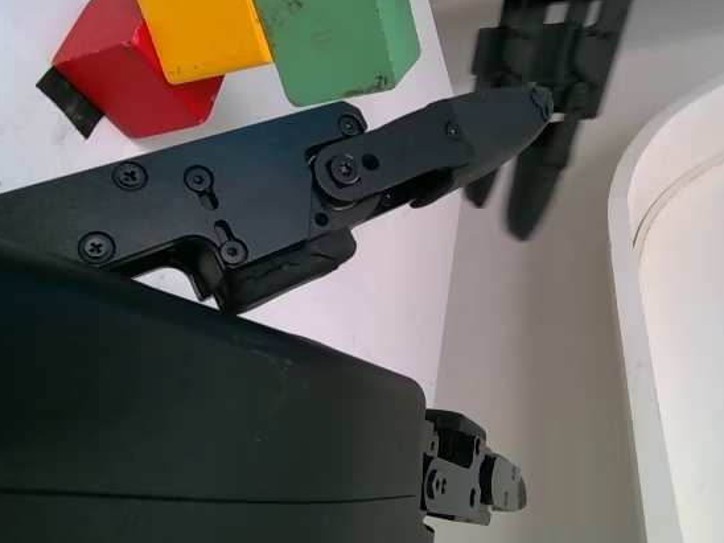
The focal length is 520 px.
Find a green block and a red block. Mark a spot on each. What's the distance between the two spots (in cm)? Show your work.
Green block: pixel (337, 20), depth ≈ 19.9 cm
Red block: pixel (107, 58), depth ≈ 21.6 cm
Offset in the image plane ≈ 9.9 cm
Depth offset = 21.6 − 19.9 = 1.7 cm
Straight-line distance = √(offset in the image plane² + depth offset²) = √(9.9² + 1.7²) = 10.0 cm
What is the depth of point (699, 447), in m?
0.571
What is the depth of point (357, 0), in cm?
19.4
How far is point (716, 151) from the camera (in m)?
0.799
